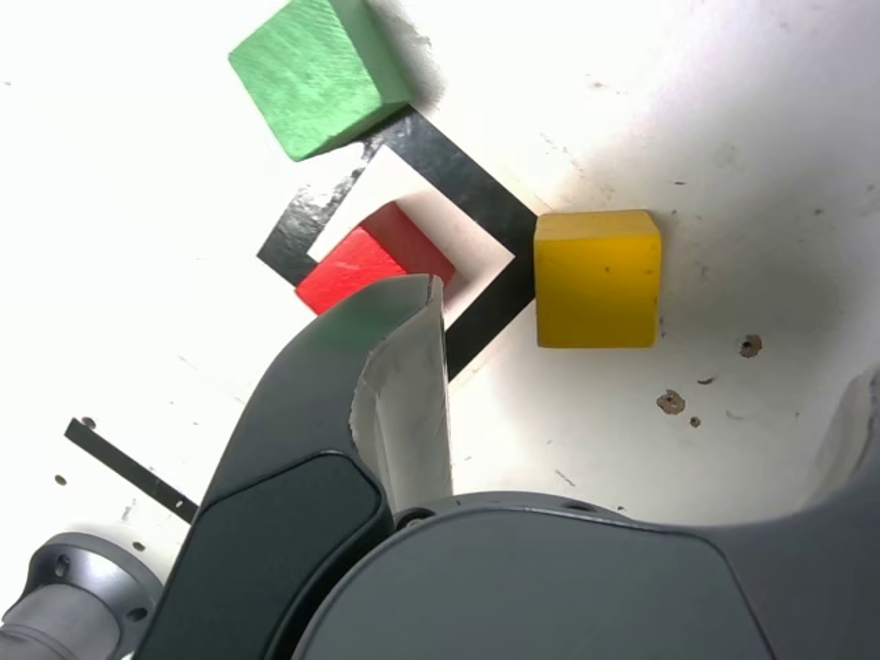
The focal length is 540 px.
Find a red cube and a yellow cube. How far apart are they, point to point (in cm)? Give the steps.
Red cube: at (371, 260), depth: about 19.3 cm
Yellow cube: at (596, 277), depth: about 17.7 cm
Gap across the image: about 7.6 cm
Depth gap = 19.3 - 17.7 = 1.6 cm
Total distance = sqrt(gap across the image^2 + depth gap^2) = sqrt(7.6^2 + 1.6^2) = 7.8 cm
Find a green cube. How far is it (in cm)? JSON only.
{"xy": [321, 72], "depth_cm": 16.9}
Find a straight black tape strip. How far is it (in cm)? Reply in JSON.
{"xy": [132, 470], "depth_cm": 33.0}
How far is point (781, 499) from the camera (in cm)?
24.5
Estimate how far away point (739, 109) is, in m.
0.184
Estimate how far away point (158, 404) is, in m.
0.301
